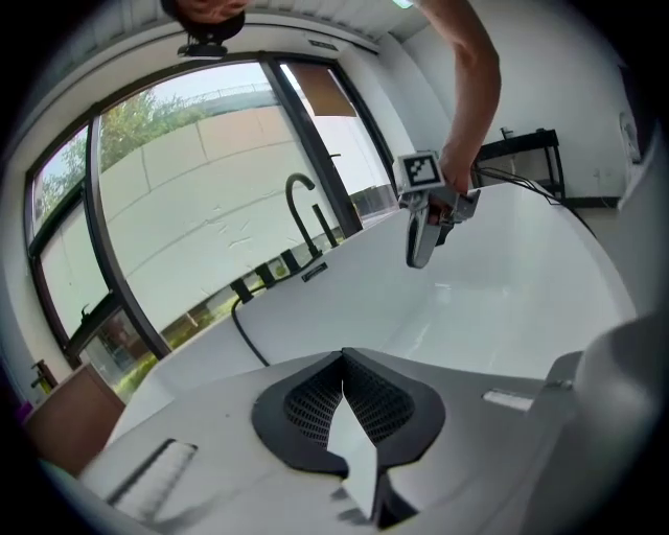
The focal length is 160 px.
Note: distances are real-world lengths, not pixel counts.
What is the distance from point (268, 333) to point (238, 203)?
2.740 feet

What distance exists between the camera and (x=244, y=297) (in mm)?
467

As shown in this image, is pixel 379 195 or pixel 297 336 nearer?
pixel 297 336

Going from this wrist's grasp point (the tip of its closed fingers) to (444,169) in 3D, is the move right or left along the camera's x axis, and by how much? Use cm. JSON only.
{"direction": "right", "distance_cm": 18.1}

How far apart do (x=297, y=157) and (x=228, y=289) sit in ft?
3.440

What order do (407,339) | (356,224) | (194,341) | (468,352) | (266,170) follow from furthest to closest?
(356,224), (266,170), (407,339), (468,352), (194,341)

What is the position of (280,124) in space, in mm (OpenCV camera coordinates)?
(-417, -1098, 922)

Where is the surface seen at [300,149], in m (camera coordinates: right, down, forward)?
(-0.264, -0.901, 1.020)

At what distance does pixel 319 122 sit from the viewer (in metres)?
1.048

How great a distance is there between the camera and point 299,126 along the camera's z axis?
95.7 centimetres

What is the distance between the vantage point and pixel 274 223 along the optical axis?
3.240 ft

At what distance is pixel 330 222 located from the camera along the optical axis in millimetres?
1187

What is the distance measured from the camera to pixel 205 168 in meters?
0.727

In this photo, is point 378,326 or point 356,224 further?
point 356,224

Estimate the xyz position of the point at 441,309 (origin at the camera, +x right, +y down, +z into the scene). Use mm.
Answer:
(571, 225, 738)

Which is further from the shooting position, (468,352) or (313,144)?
(313,144)

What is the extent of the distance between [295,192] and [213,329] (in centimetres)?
96.8

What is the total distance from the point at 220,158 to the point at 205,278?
2.554 feet

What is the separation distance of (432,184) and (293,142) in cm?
122.4

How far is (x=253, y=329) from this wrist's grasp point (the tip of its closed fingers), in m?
0.458

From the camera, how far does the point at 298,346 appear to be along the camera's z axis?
0.504 metres

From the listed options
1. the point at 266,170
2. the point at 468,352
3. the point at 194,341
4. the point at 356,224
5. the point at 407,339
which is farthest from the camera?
the point at 356,224

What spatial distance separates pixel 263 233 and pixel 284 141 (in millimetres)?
723

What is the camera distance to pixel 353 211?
4.063ft

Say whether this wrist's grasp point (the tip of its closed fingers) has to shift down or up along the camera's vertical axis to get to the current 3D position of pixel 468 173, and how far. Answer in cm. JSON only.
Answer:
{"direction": "up", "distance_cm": 21.8}

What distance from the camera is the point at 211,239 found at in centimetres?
80.1

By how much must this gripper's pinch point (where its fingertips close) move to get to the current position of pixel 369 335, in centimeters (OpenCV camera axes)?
(14.2, 24.4, 53.9)
